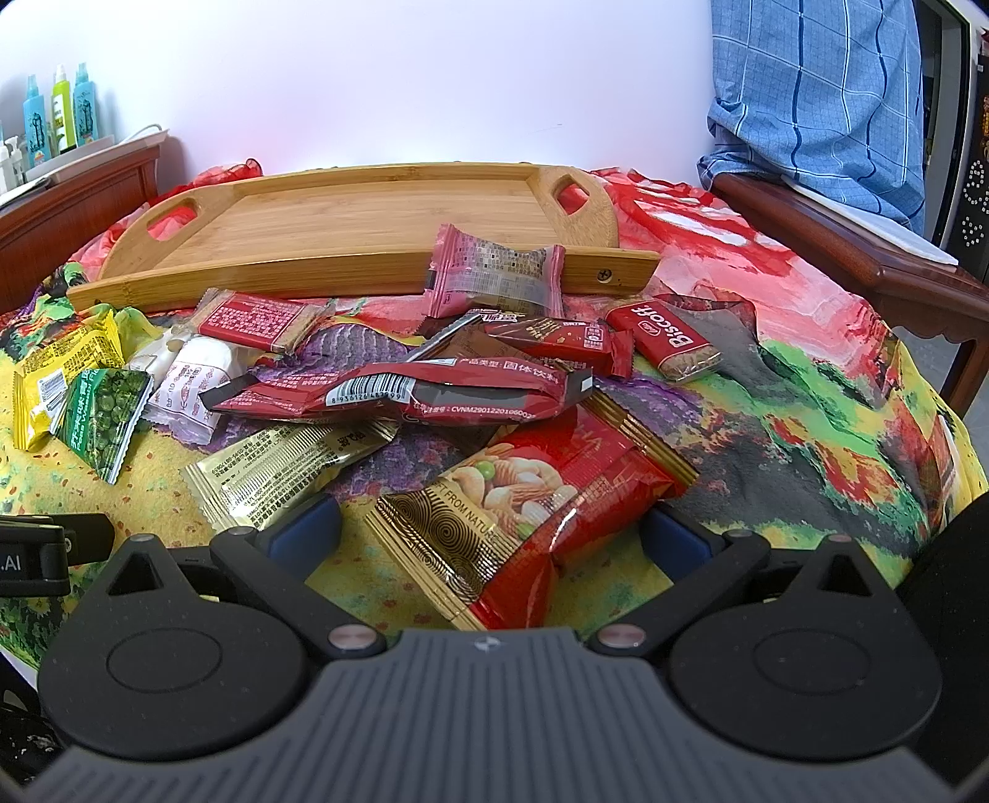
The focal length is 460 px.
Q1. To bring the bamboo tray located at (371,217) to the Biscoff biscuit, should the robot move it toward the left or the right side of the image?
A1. right

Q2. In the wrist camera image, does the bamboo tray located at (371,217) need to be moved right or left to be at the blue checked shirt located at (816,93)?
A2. right

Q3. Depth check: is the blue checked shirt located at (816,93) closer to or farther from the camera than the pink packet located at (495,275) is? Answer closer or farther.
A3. farther

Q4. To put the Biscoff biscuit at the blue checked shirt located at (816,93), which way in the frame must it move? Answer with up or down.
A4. up

